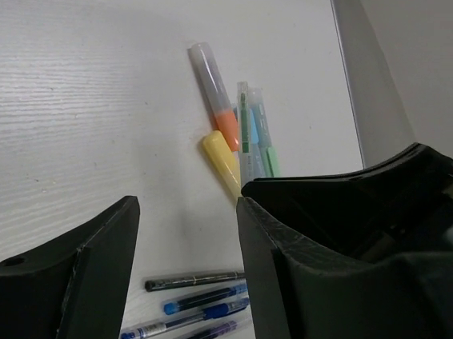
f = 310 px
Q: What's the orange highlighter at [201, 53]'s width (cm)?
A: 2.0cm
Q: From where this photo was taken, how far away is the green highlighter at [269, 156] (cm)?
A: 37.0cm
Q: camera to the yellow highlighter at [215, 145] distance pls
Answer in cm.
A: 31.0cm
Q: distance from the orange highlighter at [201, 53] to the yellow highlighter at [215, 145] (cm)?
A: 9.6cm
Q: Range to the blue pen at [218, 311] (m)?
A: 0.305m
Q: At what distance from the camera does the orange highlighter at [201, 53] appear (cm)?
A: 31.9cm
